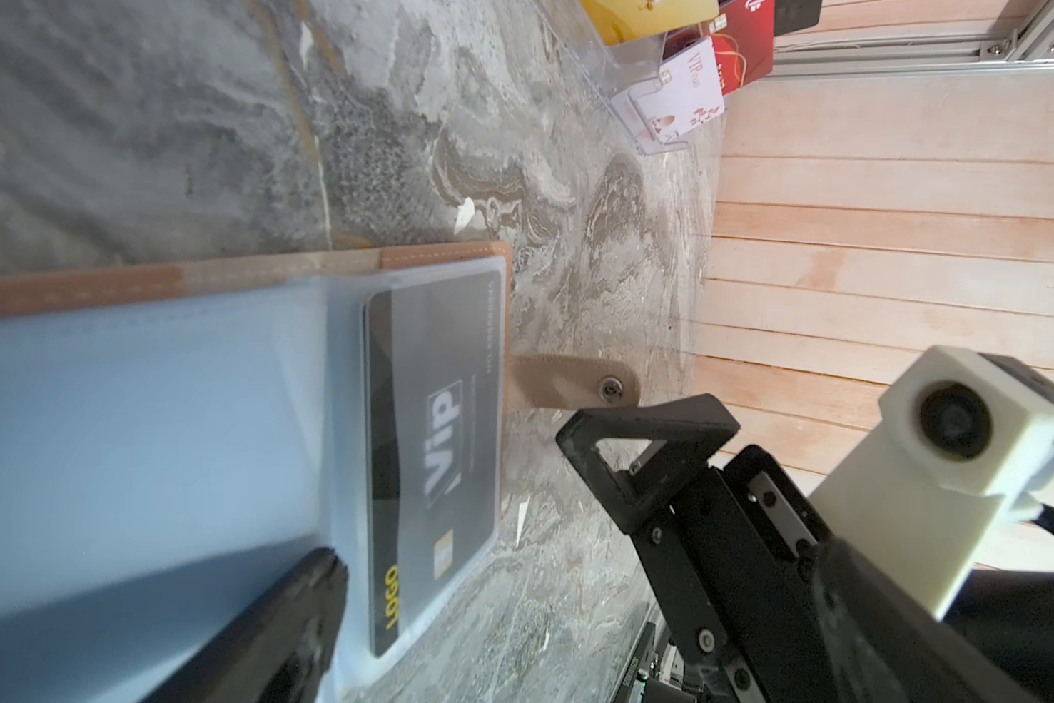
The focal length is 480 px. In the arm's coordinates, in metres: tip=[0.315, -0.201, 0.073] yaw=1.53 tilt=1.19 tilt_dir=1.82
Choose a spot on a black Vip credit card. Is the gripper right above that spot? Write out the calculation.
Black Vip credit card: at (435, 325)
Going straight down, the gripper lands at: (378, 511)
Offset right in the image ~ 0.024 m
Offset up in the image ~ 0.036 m
Image right, in the arm's axes = (cos(yaw), sin(yaw)) = (cos(1.53), sin(1.53)) = (0.041, 0.999)
Image up, in the arm's axes = (-sin(yaw), cos(yaw)) = (-0.999, 0.041)
Move = offset right * image right + offset up * image up = 0.024 * (0.041, 0.999) + 0.036 * (-0.999, 0.041) = (-0.035, 0.025) m
Goal = tip + move = (0.315, -0.201) + (-0.035, 0.025) = (0.280, -0.176) m
Distance to move = sqrt((-0.035)**2 + 0.025**2) = 0.043 m
Lined up (within 0.02 m)? 0.043 >= 0.02, so no
